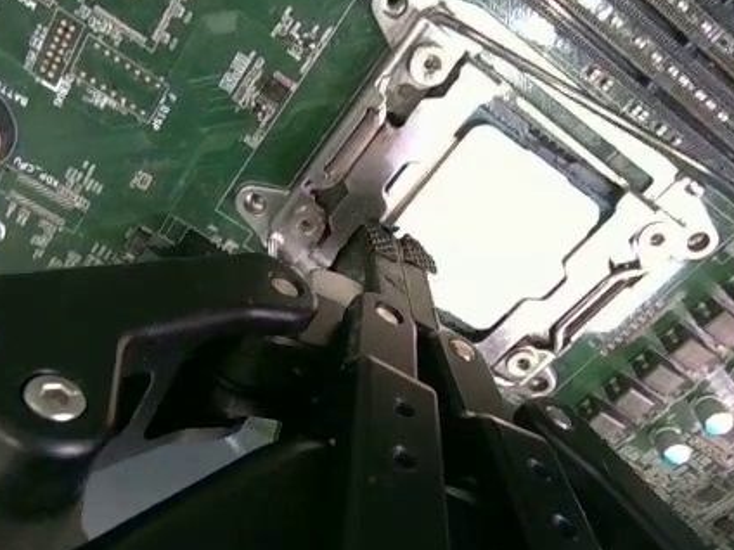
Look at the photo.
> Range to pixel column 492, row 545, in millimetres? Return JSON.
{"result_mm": 84}
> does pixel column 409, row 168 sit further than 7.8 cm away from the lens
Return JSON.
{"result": true}
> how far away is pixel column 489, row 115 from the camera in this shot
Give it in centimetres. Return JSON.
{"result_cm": 15.2}
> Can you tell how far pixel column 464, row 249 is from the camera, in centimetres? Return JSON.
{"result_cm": 16.5}
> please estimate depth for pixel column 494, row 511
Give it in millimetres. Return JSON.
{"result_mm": 87}
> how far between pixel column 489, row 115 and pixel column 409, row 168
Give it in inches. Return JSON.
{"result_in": 0.8}
